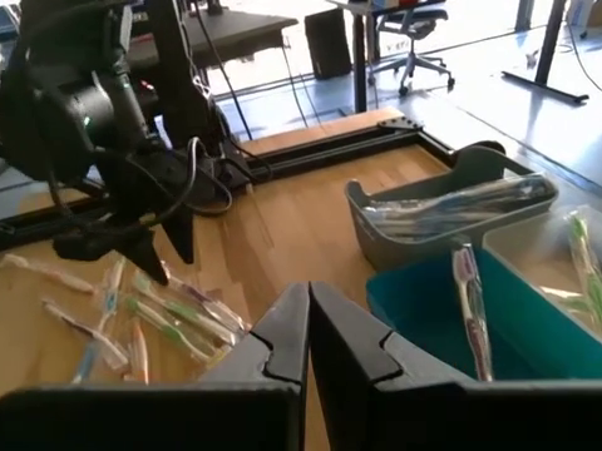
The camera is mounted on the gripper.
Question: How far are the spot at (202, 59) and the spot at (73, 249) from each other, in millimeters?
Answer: approximately 833 millimeters

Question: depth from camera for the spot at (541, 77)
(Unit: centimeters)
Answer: approximately 303.0 centimeters

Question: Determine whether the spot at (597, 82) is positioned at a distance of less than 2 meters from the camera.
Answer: no

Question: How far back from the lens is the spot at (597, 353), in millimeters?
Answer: approximately 310 millimeters

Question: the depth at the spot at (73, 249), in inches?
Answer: approximately 12.5 inches

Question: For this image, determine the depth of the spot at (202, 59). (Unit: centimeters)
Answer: approximately 101.8 centimeters

